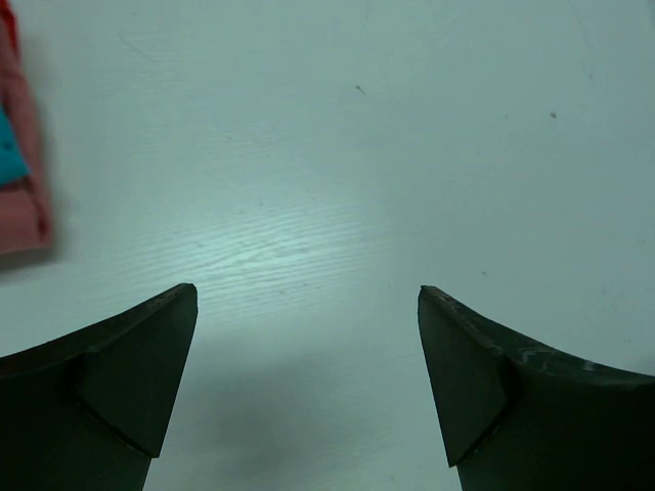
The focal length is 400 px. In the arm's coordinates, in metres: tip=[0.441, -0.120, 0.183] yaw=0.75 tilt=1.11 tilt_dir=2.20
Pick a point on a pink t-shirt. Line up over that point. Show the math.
Pink t-shirt: at (23, 210)
Where the gripper would land: (261, 315)
Gap right in the image ≈ -0.151 m
Gap up in the image ≈ 0.057 m
Image right, in the arm's axes = (cos(yaw), sin(yaw)) = (cos(0.75), sin(0.75)) = (0.732, 0.682)
Image up, in the arm's axes = (-sin(yaw), cos(yaw)) = (-0.682, 0.732)
Move = gap right · image right + gap up · image up = -0.151 · (0.732, 0.682) + 0.057 · (-0.682, 0.732) = (-0.149, -0.061) m
Goal = tip + move = (0.441, -0.120) + (-0.149, -0.061) = (0.292, -0.181) m
Length of the move = √((-0.149)² + (-0.061)²) = 0.161 m
Lined up to begin with (within 0.02 m)? 0.161 ≥ 0.02, so no
